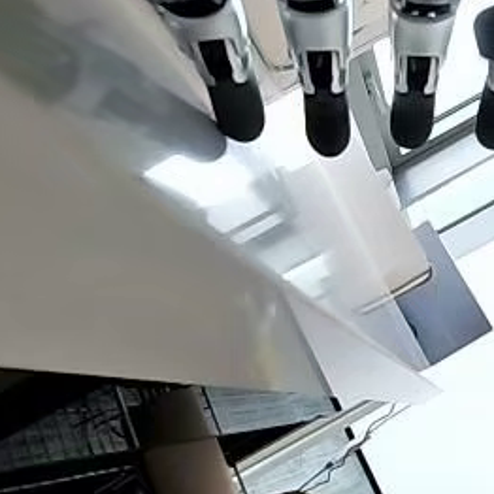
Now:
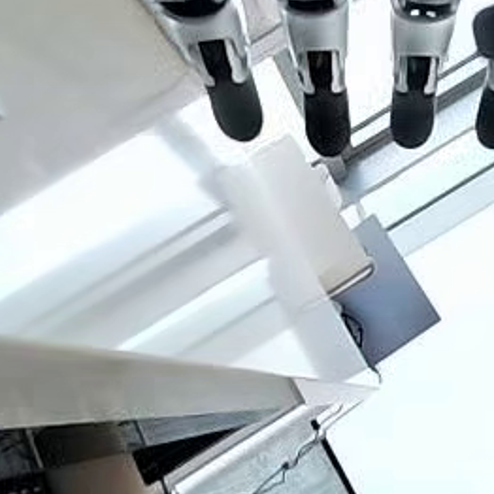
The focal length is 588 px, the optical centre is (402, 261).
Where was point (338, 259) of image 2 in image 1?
[401, 261]
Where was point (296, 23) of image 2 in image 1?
on the gripper
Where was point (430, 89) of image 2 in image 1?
on the gripper
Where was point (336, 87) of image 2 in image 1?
on the gripper
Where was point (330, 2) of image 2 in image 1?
on the gripper
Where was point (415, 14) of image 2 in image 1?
on the gripper
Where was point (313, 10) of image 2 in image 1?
on the gripper
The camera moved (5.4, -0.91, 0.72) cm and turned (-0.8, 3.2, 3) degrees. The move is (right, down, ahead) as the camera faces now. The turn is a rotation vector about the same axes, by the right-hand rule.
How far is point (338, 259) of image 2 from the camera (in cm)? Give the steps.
Same point in image 1: (401, 261)
Lens distortion: small
With the camera's turn undone = (401, 261) rotated by (0.8, -3.2, -3) degrees = (368, 254)
Disparity in x = 368 - 338 = 30 px
Pixels from centre = 368 - 402 = -34 px
Depth = (focal length × move right - pixels from centre × move ahead) / disparity = (588 × 5.4 - (-34) × 0.72) / 30 = (3175.2 - (-24.48)) / 30 = 3199.68 / 30 = 106.7 cm
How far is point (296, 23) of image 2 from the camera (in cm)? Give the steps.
Same point in image 1: it moves with the camera, so can't triangulate
Depth ≈ 14.4 cm
